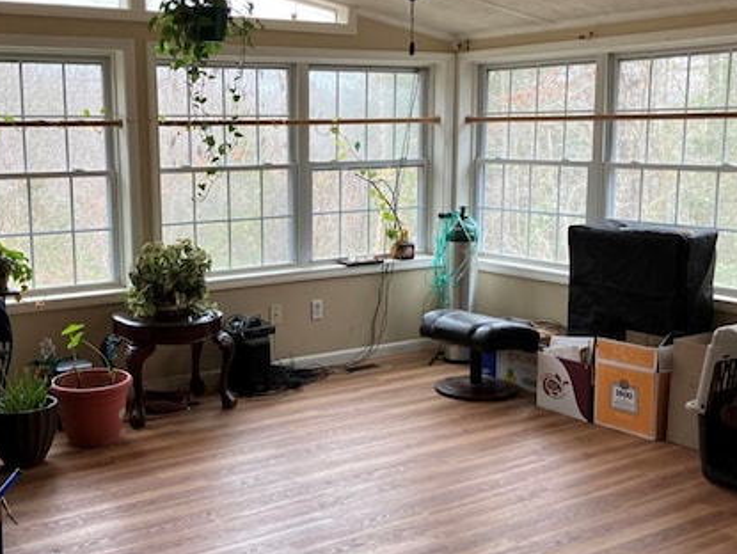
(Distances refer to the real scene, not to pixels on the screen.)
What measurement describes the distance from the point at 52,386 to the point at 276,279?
164 cm

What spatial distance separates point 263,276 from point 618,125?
2.26m

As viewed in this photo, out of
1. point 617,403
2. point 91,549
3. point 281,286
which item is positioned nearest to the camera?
point 91,549

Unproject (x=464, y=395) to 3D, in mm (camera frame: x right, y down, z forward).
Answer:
(533, 663, 5213)

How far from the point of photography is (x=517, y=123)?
19.8ft

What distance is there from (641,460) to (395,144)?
2.75 m

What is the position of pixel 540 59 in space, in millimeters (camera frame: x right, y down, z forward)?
(1061, -1349, 5788)

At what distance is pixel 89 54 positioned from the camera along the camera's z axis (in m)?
4.92

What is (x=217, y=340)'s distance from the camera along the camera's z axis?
484 cm

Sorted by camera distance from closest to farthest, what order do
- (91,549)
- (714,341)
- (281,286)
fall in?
1. (91,549)
2. (714,341)
3. (281,286)

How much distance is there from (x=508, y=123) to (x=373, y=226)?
111cm

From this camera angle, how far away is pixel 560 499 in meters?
3.83

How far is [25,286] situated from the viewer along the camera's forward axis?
4584 mm

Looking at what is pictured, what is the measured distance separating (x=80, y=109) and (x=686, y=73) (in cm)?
329

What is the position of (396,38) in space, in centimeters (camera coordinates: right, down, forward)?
(18, -155, 596)

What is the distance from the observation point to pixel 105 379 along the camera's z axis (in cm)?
451

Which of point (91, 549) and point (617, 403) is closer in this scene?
point (91, 549)

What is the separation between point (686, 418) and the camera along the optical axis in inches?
176

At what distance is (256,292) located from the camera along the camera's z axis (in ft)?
18.2

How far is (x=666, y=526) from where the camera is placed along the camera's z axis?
3595mm

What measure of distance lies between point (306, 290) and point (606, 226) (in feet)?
6.04

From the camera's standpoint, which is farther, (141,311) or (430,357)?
(430,357)

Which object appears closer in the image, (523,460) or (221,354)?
(523,460)
